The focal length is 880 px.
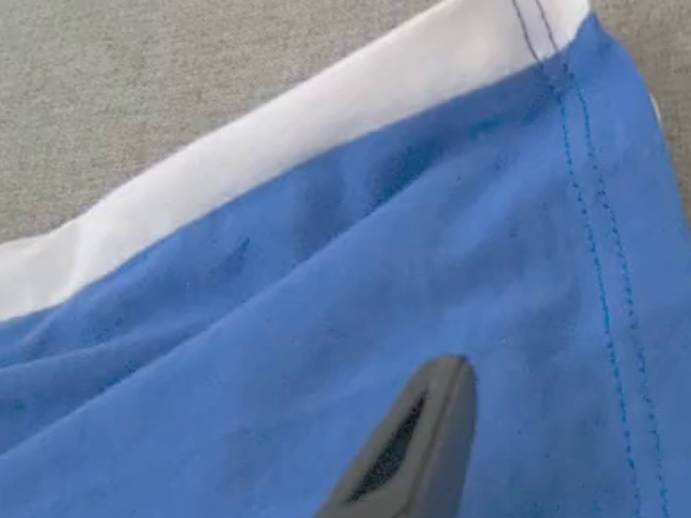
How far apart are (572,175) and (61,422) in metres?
0.107

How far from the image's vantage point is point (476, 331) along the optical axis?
15.6 cm

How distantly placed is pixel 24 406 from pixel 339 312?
7.4 centimetres

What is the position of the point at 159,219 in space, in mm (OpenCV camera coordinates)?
(-37, -8, 206)

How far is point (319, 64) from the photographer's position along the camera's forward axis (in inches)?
9.24

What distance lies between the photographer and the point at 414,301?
0.540 feet

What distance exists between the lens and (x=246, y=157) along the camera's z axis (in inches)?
7.73

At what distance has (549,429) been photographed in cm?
14.4

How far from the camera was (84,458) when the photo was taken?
0.605ft

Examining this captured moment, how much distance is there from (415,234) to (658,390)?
0.054 metres

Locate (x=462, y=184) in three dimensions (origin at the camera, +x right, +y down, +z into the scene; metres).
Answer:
(0.021, -0.014, 0.170)

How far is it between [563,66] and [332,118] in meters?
0.048

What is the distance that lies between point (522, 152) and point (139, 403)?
0.085m

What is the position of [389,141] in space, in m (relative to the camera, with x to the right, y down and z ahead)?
(0.008, -0.023, 0.182)

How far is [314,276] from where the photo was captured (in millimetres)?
174

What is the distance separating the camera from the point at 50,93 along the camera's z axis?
0.944 ft

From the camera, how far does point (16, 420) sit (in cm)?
20.5
